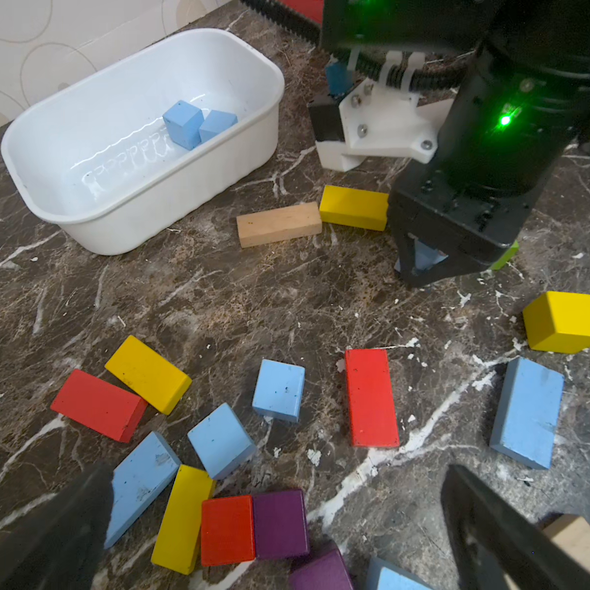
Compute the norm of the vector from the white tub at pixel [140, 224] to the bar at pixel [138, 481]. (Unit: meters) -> 0.186 meters
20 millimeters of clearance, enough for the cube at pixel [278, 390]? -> no
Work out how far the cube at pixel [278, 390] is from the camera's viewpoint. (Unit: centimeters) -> 21.4 centimeters
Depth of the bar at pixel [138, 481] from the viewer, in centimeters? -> 21.0 centimeters
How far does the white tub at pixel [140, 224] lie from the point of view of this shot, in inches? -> 11.3 inches
